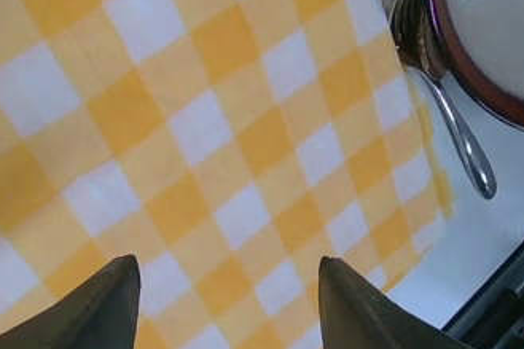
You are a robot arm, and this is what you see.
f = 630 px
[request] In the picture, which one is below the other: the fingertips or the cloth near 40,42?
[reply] The fingertips.
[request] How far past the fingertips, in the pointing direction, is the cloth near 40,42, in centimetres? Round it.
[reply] 9 centimetres.
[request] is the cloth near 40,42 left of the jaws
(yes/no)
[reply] Yes.
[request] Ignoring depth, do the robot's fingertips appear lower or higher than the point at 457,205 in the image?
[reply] Lower.
